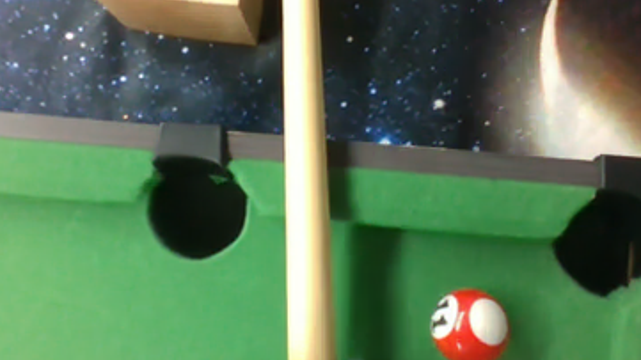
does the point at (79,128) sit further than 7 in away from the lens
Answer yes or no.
yes
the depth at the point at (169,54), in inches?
13.5 in
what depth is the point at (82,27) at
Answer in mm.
347 mm
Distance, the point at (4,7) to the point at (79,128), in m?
0.110 m
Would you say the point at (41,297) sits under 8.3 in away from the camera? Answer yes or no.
no
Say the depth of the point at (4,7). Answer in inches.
13.7 in
